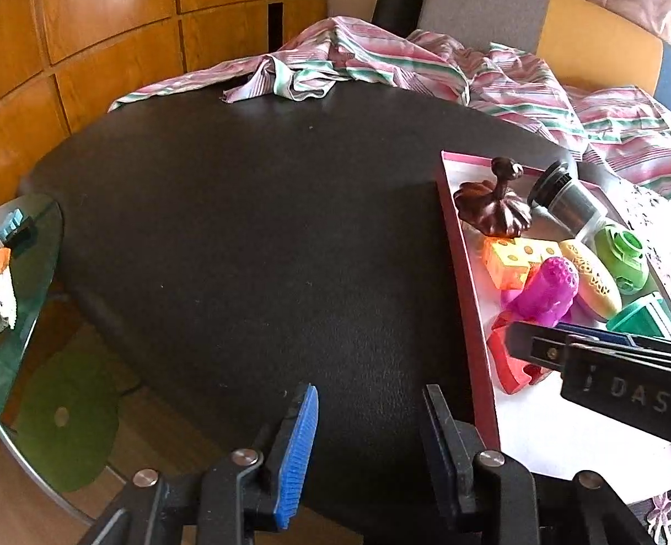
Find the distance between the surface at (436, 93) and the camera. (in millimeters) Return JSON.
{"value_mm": 552}

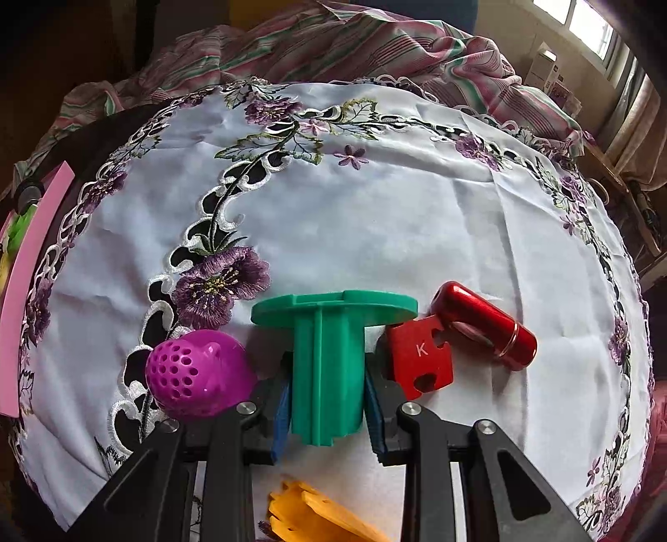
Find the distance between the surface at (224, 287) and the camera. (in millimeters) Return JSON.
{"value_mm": 138}

